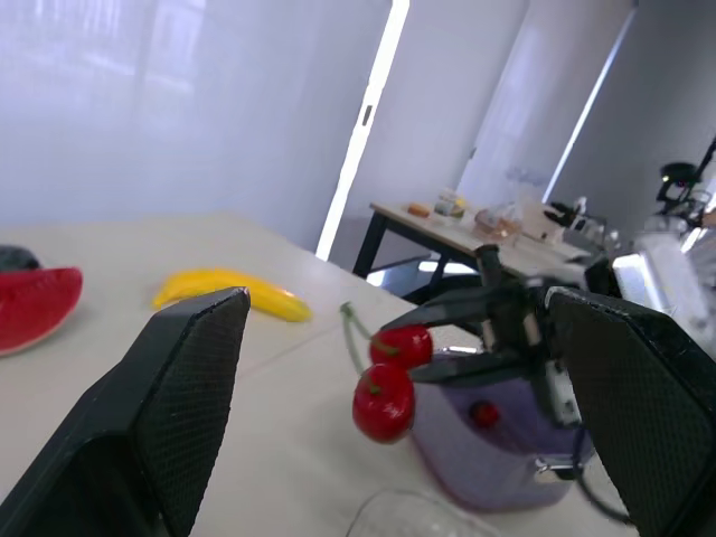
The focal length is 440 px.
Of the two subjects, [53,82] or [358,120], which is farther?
[358,120]

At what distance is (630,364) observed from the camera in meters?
0.071

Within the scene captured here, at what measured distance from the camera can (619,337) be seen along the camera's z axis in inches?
2.94

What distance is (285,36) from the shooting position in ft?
3.203

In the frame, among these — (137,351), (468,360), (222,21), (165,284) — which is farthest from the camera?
(222,21)

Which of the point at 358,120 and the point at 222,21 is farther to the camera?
the point at 358,120

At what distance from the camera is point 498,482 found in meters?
0.350

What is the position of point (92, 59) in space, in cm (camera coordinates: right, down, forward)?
(-41.7, -32.9, 67.5)

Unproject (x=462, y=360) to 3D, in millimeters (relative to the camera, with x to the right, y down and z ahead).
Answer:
(50, 44, 213)

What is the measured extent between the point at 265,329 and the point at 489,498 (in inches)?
11.87

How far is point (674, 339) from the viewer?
0.225 feet

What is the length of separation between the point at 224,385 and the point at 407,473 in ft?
1.108

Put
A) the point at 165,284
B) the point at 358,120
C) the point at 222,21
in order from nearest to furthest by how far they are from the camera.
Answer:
the point at 165,284 → the point at 222,21 → the point at 358,120

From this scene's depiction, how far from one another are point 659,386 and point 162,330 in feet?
0.252

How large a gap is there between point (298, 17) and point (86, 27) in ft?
1.572

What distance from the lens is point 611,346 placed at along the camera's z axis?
0.252ft

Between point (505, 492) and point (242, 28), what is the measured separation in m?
0.922

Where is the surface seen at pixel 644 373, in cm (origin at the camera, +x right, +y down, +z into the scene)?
(4.5, 1.6, 6.8)

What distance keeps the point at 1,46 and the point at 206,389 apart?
2.440 ft

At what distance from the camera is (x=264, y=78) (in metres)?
0.975

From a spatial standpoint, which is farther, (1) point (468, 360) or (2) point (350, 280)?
(2) point (350, 280)

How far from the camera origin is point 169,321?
0.073 m

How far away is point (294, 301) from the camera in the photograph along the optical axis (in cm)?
57.5
